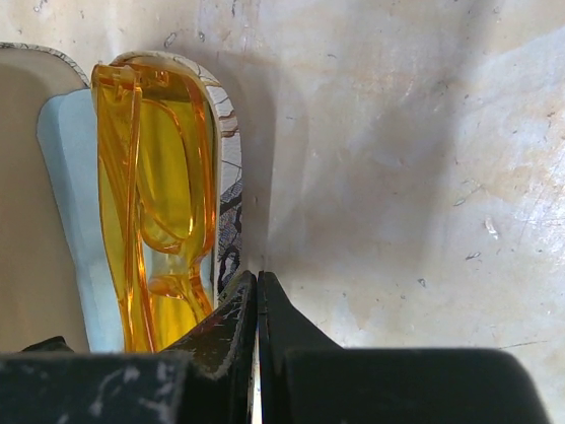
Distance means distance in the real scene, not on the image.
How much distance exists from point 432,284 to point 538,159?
47 mm

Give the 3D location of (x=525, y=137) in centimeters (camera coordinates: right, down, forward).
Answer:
(6.4, -1.9, 10.6)

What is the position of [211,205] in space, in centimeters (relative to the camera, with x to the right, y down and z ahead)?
(-2.2, -0.2, 12.5)

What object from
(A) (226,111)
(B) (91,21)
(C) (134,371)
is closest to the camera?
(C) (134,371)

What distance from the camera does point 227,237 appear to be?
13.1 centimetres

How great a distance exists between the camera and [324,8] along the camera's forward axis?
0.115 m

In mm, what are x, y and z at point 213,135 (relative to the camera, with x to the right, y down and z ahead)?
(-20, -23, 118)

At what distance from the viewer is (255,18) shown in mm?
123

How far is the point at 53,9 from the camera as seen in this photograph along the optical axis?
0.501 feet

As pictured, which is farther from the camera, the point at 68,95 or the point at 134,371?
the point at 68,95

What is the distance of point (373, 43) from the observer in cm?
11.3

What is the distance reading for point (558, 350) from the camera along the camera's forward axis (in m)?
0.120

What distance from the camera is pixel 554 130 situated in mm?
103

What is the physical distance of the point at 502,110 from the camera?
106 mm

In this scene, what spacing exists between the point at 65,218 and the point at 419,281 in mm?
126

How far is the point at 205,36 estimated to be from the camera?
5.18 inches

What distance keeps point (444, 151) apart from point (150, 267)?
0.104 meters

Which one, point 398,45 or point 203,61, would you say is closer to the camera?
point 398,45

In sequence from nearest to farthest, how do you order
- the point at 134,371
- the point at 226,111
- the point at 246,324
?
the point at 134,371 < the point at 246,324 < the point at 226,111

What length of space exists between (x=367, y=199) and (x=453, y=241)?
2.9 cm

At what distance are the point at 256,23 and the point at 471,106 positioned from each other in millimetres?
68

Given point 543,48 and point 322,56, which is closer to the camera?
point 543,48

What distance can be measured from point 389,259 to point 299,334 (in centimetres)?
5.7
